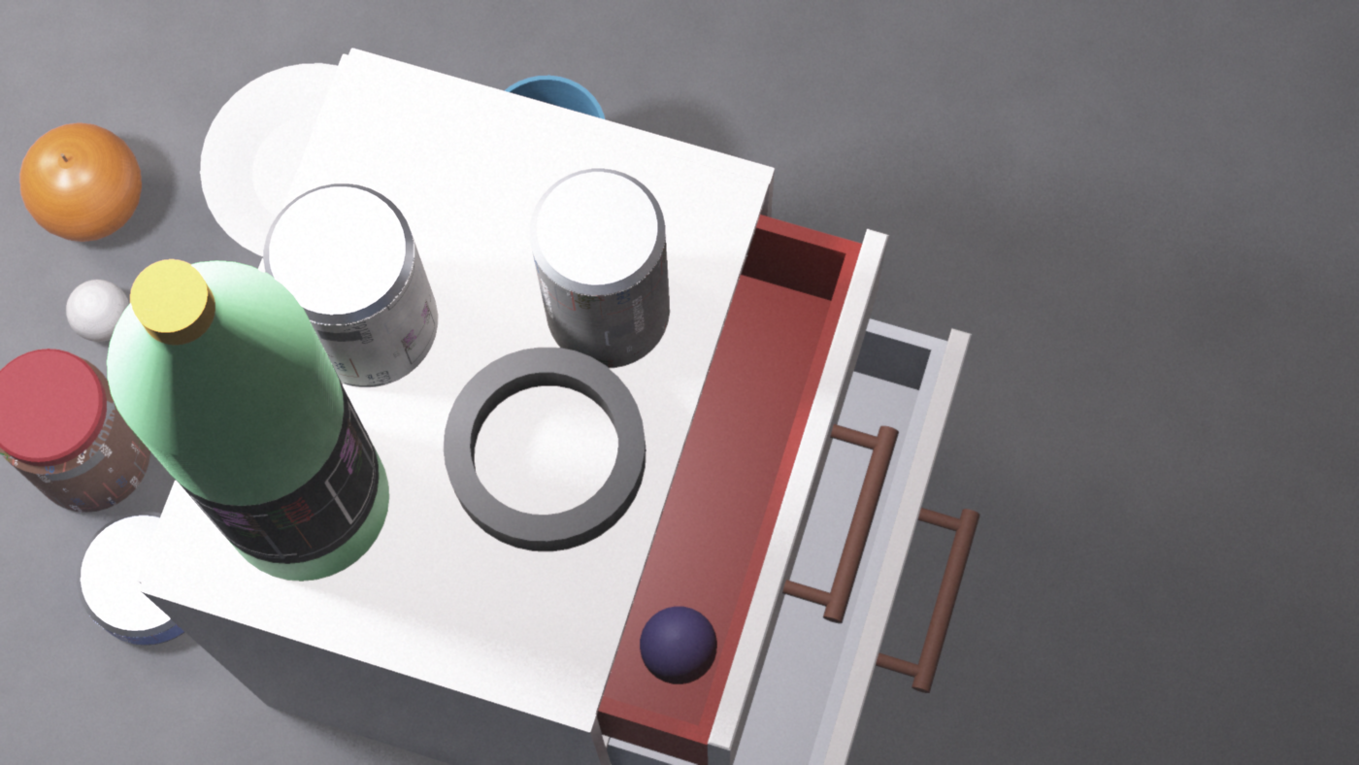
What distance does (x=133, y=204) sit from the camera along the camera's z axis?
1579 mm

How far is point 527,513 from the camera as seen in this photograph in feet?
3.792

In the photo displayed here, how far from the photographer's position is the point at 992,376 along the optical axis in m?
1.571

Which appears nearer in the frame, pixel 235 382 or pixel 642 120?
pixel 235 382

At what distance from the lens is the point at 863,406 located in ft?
4.699

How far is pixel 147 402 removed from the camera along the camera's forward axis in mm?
935

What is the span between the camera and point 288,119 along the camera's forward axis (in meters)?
1.632

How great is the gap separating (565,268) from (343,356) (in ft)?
0.444

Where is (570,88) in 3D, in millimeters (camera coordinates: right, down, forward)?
(-73, -198, 1532)

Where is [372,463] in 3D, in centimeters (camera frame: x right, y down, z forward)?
(-15.2, 4.0, 112.3)

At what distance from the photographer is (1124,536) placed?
1.535m

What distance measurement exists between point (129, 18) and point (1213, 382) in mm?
819

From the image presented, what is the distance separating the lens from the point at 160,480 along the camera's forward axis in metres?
1.557

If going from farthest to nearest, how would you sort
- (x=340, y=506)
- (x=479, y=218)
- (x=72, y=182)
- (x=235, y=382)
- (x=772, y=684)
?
1. (x=72, y=182)
2. (x=772, y=684)
3. (x=479, y=218)
4. (x=340, y=506)
5. (x=235, y=382)

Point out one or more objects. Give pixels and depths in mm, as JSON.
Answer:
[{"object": "ball", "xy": [96, 310], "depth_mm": 1551}, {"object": "jar", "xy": [68, 431], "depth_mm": 1439}]

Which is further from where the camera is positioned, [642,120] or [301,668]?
[642,120]

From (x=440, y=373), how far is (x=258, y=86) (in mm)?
500

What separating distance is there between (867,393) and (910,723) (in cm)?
22.9
